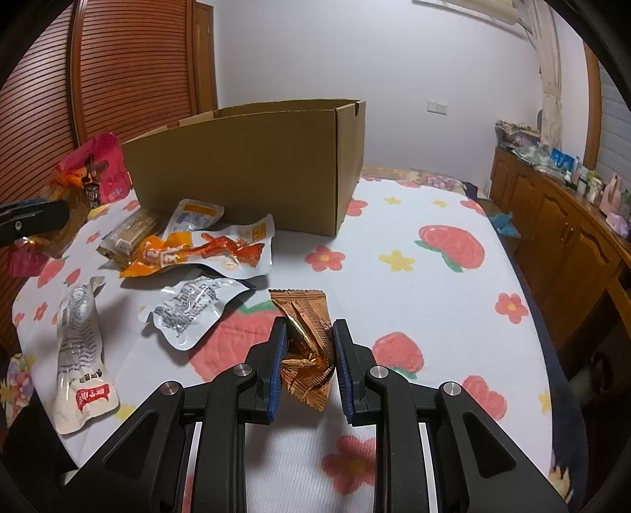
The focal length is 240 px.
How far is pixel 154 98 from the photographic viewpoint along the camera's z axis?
0.76 metres

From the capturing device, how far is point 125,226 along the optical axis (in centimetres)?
23.2

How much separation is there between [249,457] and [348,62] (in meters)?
2.16

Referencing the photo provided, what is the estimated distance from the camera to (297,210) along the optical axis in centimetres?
23.0

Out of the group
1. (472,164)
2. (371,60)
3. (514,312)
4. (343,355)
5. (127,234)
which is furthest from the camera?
(472,164)

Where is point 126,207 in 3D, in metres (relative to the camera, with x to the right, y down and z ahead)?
(-0.345, -0.100, 0.354)

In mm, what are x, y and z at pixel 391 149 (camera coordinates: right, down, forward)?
(687, -933, 1803)

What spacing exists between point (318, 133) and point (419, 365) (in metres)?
0.18

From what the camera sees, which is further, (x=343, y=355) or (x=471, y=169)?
(x=471, y=169)

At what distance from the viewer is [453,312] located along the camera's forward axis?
0.16 metres

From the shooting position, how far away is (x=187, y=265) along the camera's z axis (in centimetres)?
21.4

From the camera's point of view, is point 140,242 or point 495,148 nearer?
point 140,242

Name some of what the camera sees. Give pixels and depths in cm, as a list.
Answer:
- strawberry-print quilt [434, 296]: 17.1 cm
- crinkled copper foil wrapper [306, 339]: 10.7 cm

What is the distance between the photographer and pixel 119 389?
11.1 cm

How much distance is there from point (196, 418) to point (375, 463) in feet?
0.30

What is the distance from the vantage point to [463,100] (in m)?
1.31

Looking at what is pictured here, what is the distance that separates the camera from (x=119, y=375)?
0.12 m

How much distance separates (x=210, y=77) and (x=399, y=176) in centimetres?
188.5
